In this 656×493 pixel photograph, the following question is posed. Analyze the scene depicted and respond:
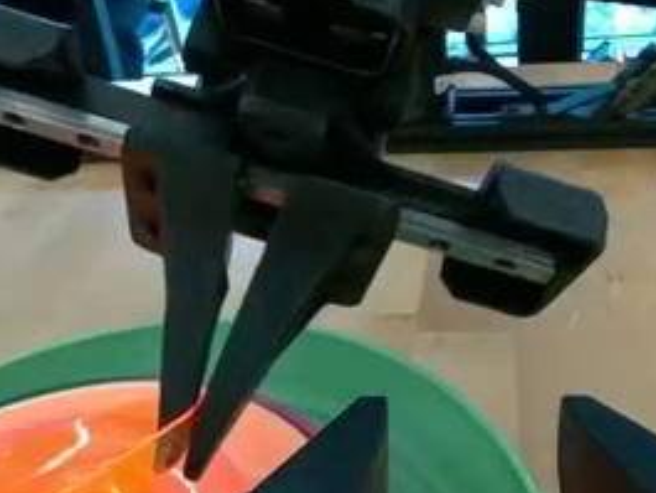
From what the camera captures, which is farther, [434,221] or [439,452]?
[439,452]

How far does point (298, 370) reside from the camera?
29.3 cm

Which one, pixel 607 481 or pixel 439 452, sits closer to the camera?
pixel 607 481

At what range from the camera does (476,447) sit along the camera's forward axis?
0.246 m

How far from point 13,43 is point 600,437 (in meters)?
0.175

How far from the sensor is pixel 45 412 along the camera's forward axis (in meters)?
0.266

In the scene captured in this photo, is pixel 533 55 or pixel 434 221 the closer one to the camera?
pixel 434 221

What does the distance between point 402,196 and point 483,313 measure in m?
0.188

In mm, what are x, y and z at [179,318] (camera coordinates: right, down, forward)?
(-35, 17, 193)

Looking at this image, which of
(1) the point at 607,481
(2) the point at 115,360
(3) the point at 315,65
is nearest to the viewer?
(1) the point at 607,481

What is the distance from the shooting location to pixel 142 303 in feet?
1.428

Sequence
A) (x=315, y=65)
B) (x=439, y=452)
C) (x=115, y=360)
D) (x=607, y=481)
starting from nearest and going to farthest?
1. (x=607, y=481)
2. (x=315, y=65)
3. (x=439, y=452)
4. (x=115, y=360)

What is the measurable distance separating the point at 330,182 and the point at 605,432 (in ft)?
0.403

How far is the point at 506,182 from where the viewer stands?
21.5 centimetres

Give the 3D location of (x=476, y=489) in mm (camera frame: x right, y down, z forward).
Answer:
(46, 75, 240)

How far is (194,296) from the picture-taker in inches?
7.62

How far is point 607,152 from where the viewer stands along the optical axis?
20.83 inches

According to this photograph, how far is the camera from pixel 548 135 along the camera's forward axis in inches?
21.08

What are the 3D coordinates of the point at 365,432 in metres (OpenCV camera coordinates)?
(0.004, 0.021, 0.090)

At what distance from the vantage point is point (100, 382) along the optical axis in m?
0.282

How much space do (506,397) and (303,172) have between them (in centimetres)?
16.9

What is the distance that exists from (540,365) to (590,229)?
15.4 cm

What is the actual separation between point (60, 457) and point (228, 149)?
112mm
